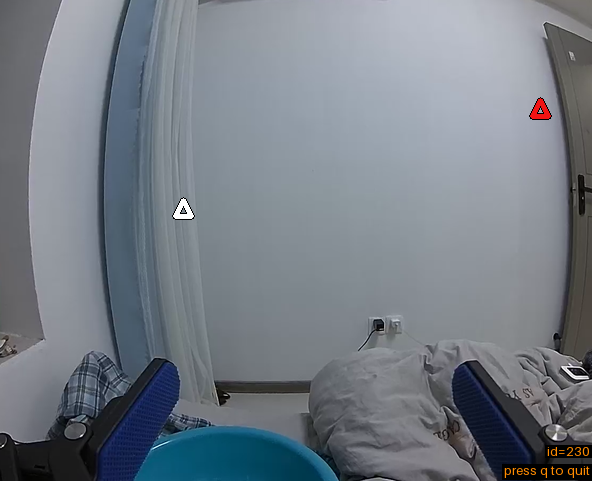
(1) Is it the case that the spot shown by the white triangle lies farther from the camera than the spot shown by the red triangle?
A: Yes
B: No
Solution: B
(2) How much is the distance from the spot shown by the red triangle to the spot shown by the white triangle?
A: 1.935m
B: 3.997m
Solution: A
